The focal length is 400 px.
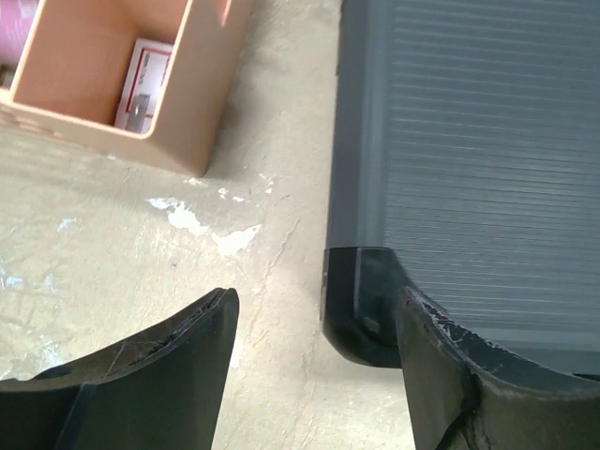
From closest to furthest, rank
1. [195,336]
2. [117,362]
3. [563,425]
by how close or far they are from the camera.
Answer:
[563,425] < [117,362] < [195,336]

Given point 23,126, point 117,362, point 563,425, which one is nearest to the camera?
point 563,425

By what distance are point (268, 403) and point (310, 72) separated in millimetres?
217

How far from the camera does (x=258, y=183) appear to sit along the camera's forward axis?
26.6 centimetres

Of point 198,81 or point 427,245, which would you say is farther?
point 198,81

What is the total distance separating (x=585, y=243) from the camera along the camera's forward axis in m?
0.158

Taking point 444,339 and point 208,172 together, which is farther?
point 208,172

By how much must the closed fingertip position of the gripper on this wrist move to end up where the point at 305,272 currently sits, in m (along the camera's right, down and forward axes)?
(-0.002, 0.004, 0.113)

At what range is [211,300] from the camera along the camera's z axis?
126 millimetres

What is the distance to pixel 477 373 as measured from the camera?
6.9cm

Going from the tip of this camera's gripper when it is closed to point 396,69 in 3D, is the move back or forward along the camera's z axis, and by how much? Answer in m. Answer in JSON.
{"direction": "forward", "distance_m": 0.021}

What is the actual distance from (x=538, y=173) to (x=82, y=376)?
17.2 cm

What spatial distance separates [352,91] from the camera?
0.171m

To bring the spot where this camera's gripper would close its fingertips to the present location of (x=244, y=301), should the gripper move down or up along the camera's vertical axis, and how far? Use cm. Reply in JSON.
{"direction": "down", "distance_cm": 2.2}

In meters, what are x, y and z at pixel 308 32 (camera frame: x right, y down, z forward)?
(0.007, -0.130, 0.273)

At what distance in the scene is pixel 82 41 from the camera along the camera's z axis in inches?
8.52

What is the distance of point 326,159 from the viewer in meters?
0.265

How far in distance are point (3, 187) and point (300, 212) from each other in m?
0.191

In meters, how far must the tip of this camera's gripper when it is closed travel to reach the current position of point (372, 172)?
0.057

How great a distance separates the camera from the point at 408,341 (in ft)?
0.394

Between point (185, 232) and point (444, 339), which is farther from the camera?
point (185, 232)

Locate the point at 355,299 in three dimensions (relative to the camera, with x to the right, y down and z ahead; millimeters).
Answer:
(23, 30, 161)

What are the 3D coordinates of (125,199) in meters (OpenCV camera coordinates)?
(-0.111, -0.017, 0.269)

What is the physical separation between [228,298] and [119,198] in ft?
0.551

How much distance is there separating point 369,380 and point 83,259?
0.649 feet

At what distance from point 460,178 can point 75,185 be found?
0.237 m

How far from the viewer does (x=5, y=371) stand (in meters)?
0.264
